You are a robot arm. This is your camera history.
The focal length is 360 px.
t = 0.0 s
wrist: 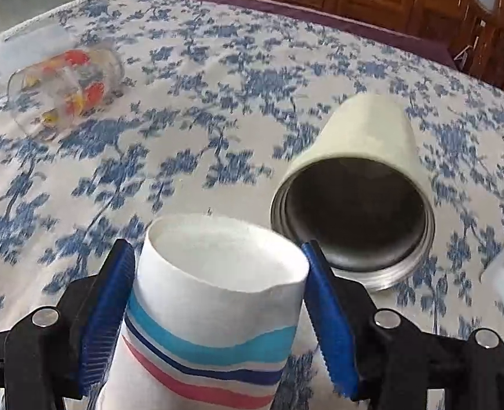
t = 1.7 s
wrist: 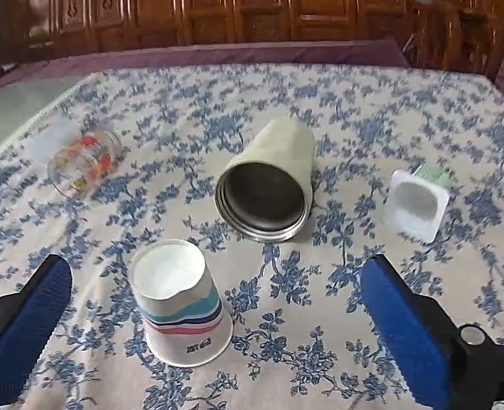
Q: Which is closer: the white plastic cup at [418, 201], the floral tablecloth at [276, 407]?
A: floral tablecloth
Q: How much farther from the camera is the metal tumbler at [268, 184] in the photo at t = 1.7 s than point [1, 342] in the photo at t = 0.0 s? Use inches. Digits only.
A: 12.1
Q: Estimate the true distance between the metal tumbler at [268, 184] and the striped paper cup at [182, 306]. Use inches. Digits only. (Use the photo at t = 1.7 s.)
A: 7.3
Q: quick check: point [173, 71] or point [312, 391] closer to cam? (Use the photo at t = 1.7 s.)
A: point [312, 391]
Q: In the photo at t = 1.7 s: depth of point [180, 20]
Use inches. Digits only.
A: 52.1
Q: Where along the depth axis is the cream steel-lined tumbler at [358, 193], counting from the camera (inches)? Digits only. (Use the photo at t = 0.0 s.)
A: 8.6
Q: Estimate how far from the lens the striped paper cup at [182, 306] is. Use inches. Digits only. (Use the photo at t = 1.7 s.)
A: 8.6
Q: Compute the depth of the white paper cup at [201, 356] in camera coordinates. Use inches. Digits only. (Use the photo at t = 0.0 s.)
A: 3.6
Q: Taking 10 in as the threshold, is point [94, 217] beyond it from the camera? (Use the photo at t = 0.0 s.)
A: Nope
